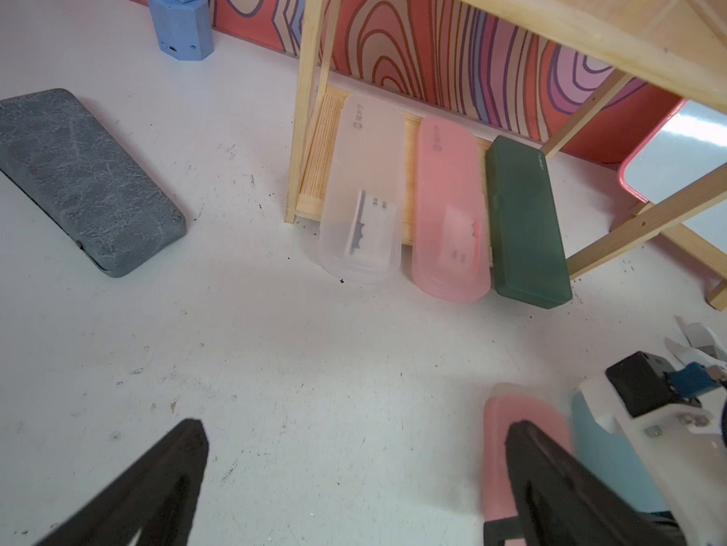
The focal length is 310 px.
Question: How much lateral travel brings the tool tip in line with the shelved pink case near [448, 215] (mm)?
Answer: 89mm right.

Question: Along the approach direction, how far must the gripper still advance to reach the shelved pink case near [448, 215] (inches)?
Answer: 9.5in.

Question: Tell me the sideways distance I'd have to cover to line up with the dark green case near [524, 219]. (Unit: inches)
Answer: 6.9in right.

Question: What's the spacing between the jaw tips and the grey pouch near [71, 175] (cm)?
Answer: 28.6cm.

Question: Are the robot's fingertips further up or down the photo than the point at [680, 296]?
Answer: Down.

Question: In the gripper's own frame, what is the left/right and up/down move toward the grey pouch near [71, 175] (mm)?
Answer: 220mm left, 36mm up.

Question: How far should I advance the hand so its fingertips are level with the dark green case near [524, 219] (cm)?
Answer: 25.4cm.

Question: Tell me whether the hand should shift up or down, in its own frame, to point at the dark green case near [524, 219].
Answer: Down.

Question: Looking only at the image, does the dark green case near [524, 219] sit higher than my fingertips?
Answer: Yes.

